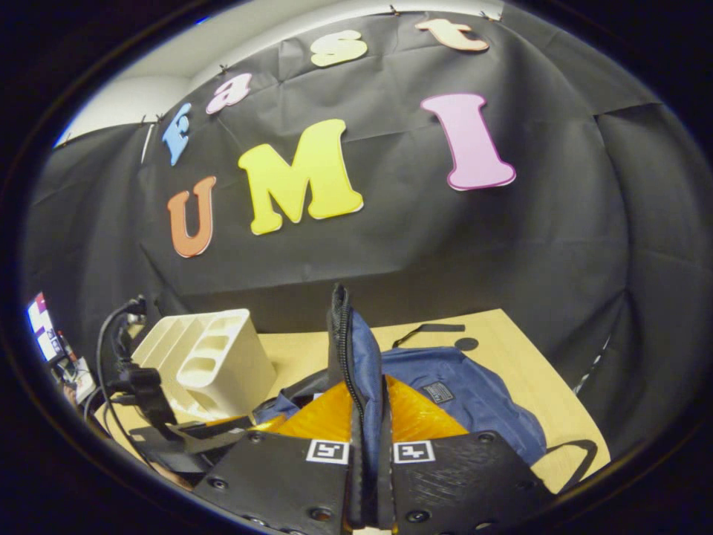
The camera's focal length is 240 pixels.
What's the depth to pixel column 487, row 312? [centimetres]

About 62.7 cm

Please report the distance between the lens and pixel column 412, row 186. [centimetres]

About 54.1 cm

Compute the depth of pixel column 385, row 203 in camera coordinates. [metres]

About 0.573 m

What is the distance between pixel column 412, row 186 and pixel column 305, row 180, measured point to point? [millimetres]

About 282 mm

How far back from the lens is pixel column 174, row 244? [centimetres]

About 79.2 cm

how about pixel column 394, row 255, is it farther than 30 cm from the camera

Yes

